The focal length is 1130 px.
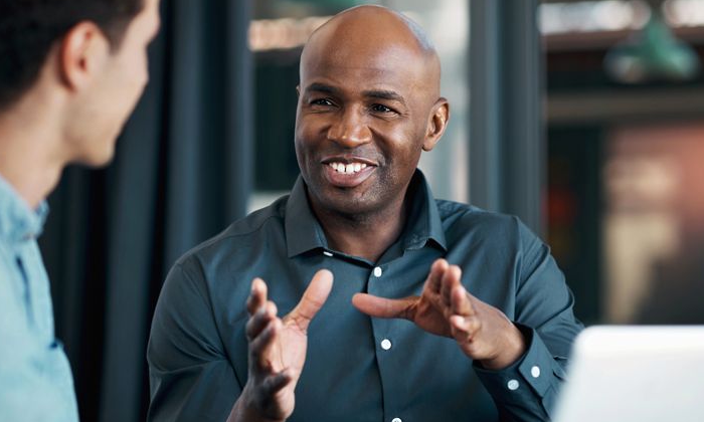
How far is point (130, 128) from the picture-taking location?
3.16m

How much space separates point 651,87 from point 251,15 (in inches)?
250

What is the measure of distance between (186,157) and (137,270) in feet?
1.13

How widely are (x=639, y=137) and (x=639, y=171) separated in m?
0.28

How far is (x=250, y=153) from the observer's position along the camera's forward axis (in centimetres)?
337

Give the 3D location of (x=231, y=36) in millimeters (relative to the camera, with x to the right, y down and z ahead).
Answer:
(-341, -495, 3219)

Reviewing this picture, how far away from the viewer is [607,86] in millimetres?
9252

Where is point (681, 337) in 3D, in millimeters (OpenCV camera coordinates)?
(269, 103, 926)

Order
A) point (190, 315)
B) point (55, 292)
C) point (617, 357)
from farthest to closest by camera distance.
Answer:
point (55, 292) > point (190, 315) > point (617, 357)

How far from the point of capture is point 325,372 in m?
1.74

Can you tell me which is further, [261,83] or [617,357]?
[261,83]

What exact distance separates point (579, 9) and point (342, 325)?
689cm

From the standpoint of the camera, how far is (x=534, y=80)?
3441mm

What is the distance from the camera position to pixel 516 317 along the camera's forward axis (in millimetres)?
1823

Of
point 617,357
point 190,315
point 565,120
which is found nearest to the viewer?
point 617,357

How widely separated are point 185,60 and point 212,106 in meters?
0.15

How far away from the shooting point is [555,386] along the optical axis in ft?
5.18

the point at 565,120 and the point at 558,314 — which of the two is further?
the point at 565,120

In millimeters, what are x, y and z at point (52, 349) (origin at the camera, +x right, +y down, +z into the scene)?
(-284, 131, 1064)

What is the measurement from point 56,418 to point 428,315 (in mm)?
645

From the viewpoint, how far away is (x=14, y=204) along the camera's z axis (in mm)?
998

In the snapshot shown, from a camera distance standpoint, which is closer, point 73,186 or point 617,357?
point 617,357

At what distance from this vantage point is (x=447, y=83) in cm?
349
